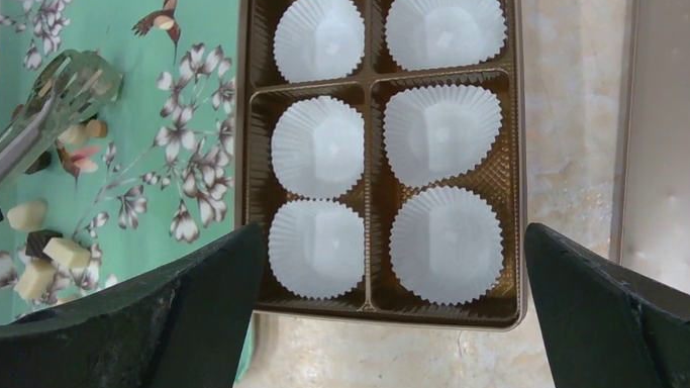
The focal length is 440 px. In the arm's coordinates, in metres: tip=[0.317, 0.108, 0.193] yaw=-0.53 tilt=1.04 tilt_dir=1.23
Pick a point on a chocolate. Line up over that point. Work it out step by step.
Chocolate: pixel (40, 236)
Spot straight below the gripper: (470, 234)
Gap right in the image ≈ -0.412 m
Gap up in the image ≈ -0.003 m
Image right, in the arm's axes = (cos(yaw), sin(yaw)) = (cos(-0.53), sin(-0.53)) = (0.863, -0.506)
Image up, in the arm's axes = (-sin(yaw), cos(yaw)) = (0.506, 0.863)
Move = gap right * image right + gap up * image up = -0.412 * (0.863, -0.506) + (-0.003) * (0.506, 0.863) = (-0.357, 0.206) m
New position = tip + move = (0.317, 0.108) + (-0.357, 0.206) = (-0.040, 0.314) m
Distance to move = sqrt((-0.357)^2 + 0.206^2) = 0.412 m
Lined up before the move (within 0.02 m)? 0.412 >= 0.02, so no
